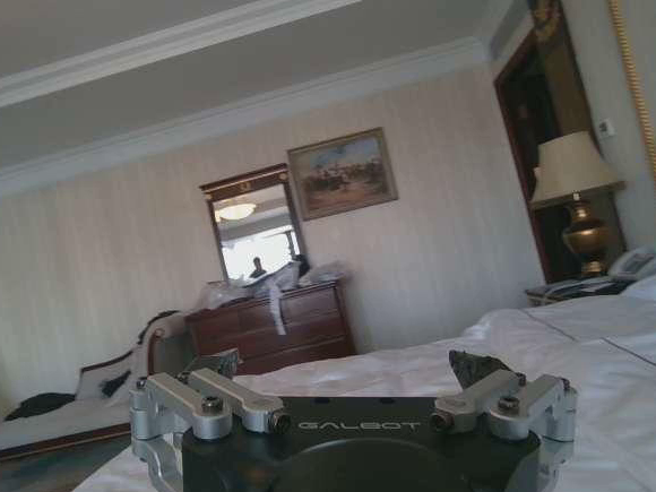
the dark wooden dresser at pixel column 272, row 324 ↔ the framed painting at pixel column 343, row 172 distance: 1.38 meters
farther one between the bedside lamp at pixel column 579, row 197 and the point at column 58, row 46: The point at column 58, row 46
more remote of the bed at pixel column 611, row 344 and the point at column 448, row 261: The point at column 448, row 261
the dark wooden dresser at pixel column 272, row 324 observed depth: 3.20 meters
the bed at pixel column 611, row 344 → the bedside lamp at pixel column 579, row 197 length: 1.56 meters
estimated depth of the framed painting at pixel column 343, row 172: 3.69 meters
